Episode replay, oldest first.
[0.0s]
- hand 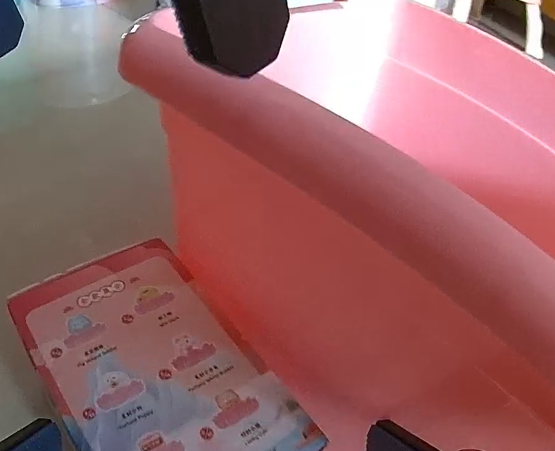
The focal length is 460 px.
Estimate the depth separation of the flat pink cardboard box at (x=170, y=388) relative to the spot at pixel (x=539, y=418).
by 2.8cm
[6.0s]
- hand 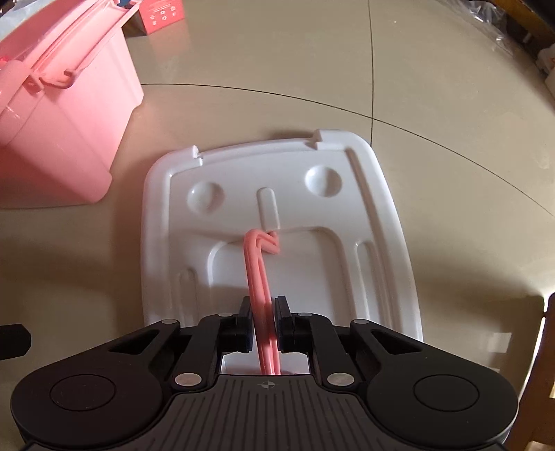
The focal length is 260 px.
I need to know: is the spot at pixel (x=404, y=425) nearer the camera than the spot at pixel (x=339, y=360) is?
Yes
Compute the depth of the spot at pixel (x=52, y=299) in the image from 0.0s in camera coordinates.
Depth: 15.4cm.
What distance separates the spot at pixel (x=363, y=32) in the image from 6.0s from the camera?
The camera is 26.5cm from the spot at pixel (x=363, y=32) in the image from 6.0s.
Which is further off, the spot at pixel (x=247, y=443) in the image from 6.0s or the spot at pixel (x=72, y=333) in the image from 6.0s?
It's the spot at pixel (x=72, y=333) in the image from 6.0s.
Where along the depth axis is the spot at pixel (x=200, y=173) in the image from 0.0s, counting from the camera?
That's 16.6cm.
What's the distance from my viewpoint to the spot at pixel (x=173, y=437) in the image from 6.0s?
The camera is 3.7cm from the spot at pixel (x=173, y=437) in the image from 6.0s.
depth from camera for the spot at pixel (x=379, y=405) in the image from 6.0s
Close to 4.5cm.
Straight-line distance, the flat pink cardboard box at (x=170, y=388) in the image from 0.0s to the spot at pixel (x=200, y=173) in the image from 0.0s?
~7.5cm
